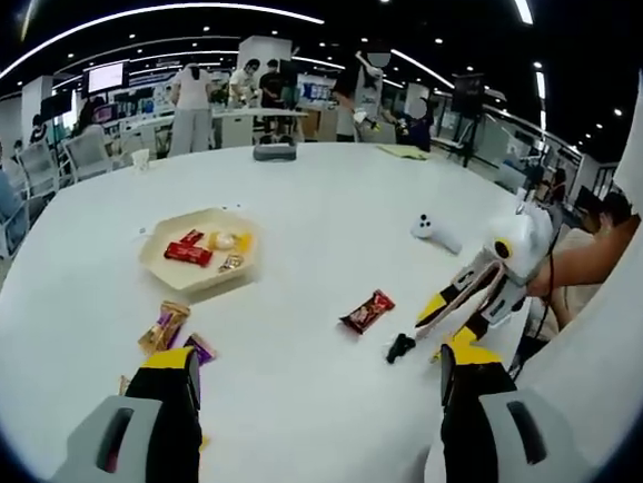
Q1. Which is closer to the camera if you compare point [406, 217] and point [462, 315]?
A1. point [462, 315]

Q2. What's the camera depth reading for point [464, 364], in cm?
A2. around 7.2 centimeters

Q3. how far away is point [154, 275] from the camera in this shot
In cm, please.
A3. around 30.5 centimeters

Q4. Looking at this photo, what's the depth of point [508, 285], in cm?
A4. around 20.9 centimeters

